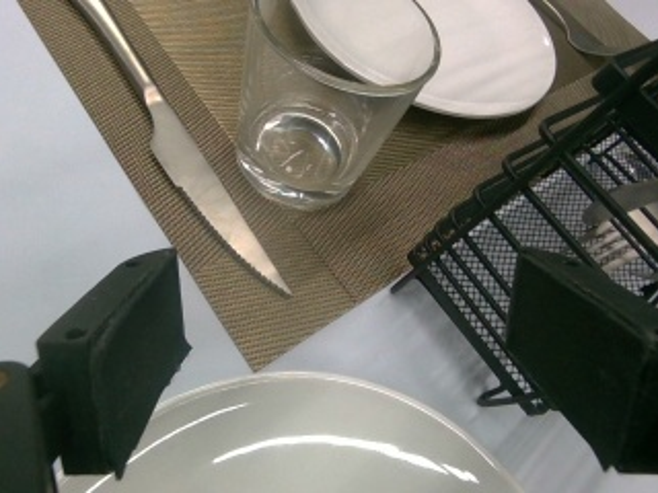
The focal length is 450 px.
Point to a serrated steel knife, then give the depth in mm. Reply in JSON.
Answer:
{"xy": [184, 163], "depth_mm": 210}

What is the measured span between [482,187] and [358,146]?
0.05 metres

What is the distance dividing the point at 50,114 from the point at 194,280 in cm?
11.0

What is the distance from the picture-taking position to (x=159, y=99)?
222 millimetres

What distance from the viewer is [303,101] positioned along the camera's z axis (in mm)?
159

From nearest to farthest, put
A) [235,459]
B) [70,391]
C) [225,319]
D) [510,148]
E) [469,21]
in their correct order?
[70,391] → [235,459] → [225,319] → [510,148] → [469,21]

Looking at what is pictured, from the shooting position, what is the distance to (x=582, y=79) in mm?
357

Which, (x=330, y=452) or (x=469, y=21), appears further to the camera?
(x=469, y=21)

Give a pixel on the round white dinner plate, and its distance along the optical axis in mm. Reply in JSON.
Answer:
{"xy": [309, 436], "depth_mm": 163}

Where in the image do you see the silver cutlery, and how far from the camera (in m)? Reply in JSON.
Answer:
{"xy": [656, 220], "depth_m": 0.211}

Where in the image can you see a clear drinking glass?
(330, 97)

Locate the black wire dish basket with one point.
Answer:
[525,241]

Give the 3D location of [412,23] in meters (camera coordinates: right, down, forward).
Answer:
(0.033, -0.089, 0.180)

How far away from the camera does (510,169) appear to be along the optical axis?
13.9 centimetres

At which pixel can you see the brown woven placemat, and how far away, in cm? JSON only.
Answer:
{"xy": [381, 233], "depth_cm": 23.0}

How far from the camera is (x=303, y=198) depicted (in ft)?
0.70

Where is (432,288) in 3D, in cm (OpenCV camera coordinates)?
(4.3, 1.8, 19.1)

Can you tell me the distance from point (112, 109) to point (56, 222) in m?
0.07

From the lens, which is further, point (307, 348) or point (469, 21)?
point (469, 21)

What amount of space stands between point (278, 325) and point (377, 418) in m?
0.06

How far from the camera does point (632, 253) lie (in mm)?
228

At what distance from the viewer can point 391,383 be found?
194mm

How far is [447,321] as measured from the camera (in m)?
0.22
